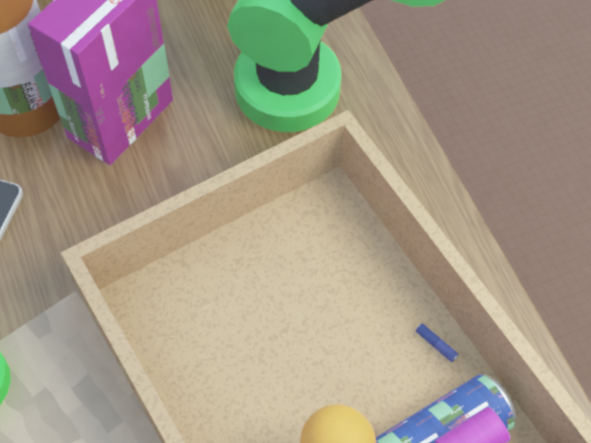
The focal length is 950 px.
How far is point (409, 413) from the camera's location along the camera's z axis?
0.841m

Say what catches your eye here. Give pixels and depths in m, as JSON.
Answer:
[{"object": "box", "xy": [104, 60], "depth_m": 0.856}, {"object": "can", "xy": [420, 432], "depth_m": 0.779}, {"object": "cylinder", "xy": [473, 440], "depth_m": 0.746}]

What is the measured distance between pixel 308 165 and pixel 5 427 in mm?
368

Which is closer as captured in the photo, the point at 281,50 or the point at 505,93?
the point at 281,50

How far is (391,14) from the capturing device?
2.010 metres

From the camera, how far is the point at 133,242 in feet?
2.829

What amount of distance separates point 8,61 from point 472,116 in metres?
1.175

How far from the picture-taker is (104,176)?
0.962 metres

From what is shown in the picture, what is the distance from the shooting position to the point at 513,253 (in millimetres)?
1733

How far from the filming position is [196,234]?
0.916 meters

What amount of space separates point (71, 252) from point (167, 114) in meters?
0.225

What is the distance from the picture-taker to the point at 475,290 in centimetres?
82.1

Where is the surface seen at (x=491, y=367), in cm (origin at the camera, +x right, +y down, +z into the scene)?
(17.8, 13.3, 86.1)

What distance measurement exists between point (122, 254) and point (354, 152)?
9.42 inches

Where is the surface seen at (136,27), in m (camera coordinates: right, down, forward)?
(-0.146, -0.177, 0.871)

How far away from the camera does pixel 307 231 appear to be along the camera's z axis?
0.930 meters
